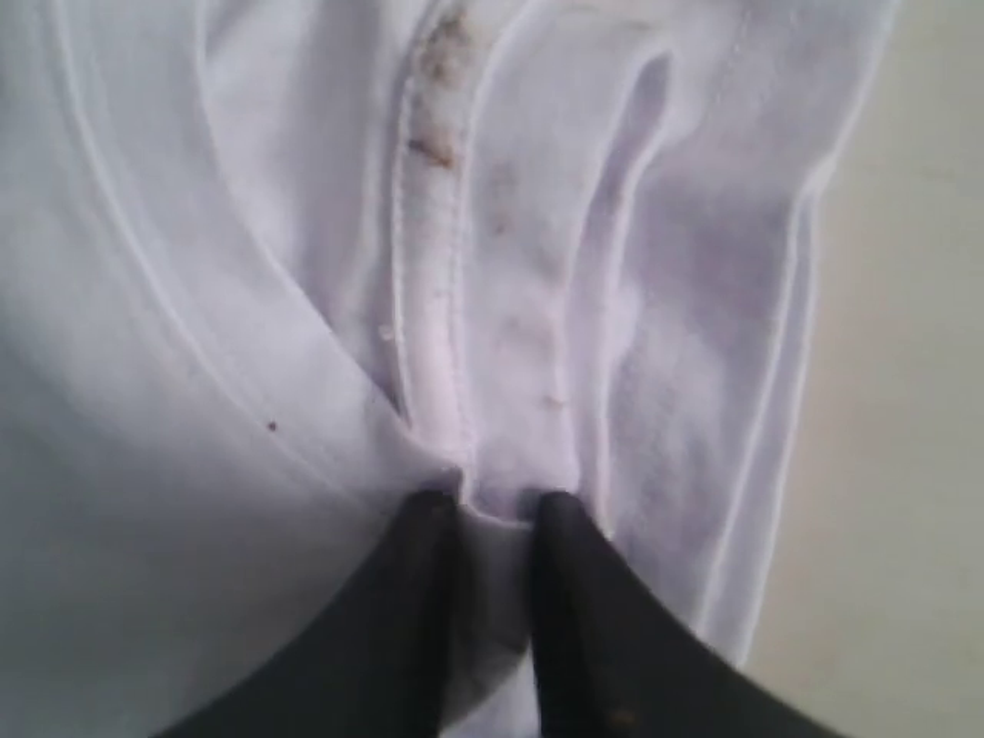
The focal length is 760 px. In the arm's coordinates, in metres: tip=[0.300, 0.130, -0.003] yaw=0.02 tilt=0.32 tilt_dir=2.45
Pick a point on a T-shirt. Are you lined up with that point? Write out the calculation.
T-shirt: pixel (492, 508)
Spot straight below the gripper: (486, 540)
Offset right in the picture: about 0.003 m
Offset up in the picture: about 0.010 m
Picture right, in the arm's axes = (cos(yaw), sin(yaw)) = (cos(0.02), sin(0.02)) = (1.000, 0.020)
Picture up, in the arm's axes = (-sin(yaw), cos(yaw)) = (-0.020, 1.000)
Move = offset right * picture right + offset up * picture up = 0.003 * (1.000, 0.020) + 0.010 * (-0.020, 1.000) = (0.003, 0.010) m
New position = tip + move = (0.300, 0.130) + (0.003, 0.010) = (0.303, 0.140) m
Distance to move = sqrt(0.003^2 + 0.010^2) = 0.010 m
Lined up (within 0.02 m)? 0.010 < 0.02, so yes
